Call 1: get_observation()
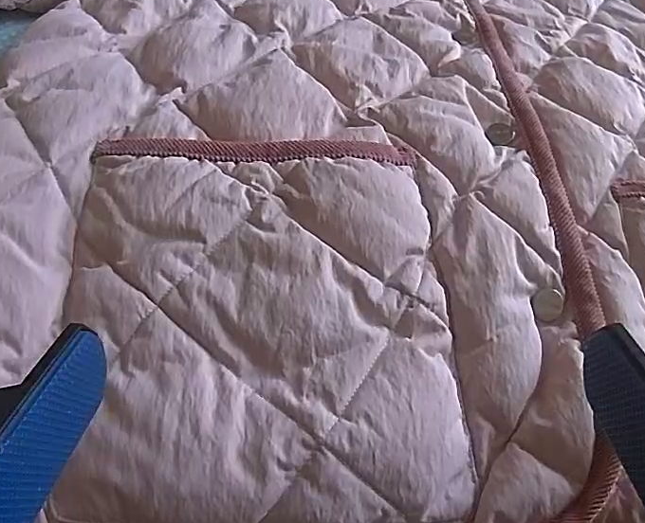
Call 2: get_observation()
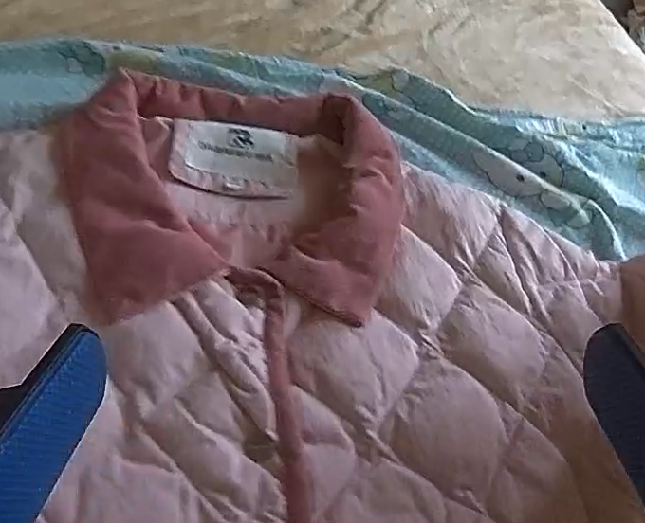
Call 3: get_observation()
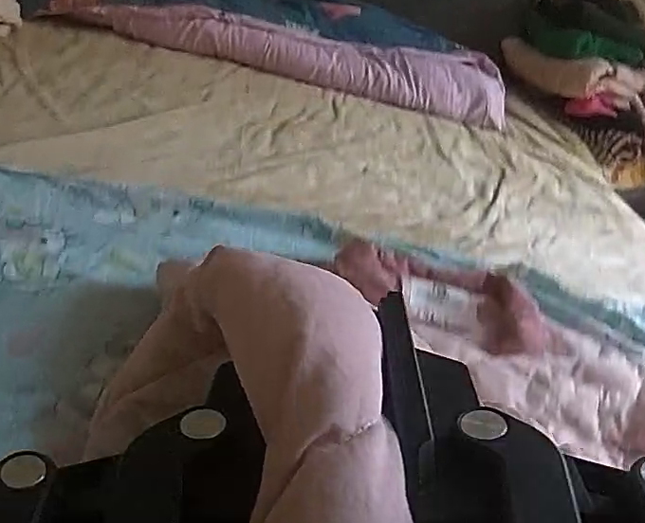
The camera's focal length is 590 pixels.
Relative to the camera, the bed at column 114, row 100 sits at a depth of 86 centimetres.
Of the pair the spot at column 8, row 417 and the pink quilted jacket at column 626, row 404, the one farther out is the pink quilted jacket at column 626, row 404.
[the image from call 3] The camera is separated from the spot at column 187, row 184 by 70 centimetres.
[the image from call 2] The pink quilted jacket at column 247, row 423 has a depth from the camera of 30 centimetres.
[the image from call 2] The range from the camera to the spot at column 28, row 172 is 34 centimetres.
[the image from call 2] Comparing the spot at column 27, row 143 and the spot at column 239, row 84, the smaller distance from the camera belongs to the spot at column 27, row 143.
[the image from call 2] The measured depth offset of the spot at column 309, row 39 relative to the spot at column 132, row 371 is 26 centimetres.
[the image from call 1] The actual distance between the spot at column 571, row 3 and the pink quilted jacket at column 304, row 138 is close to 28 centimetres.
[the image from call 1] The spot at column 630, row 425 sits 9 centimetres from the camera.
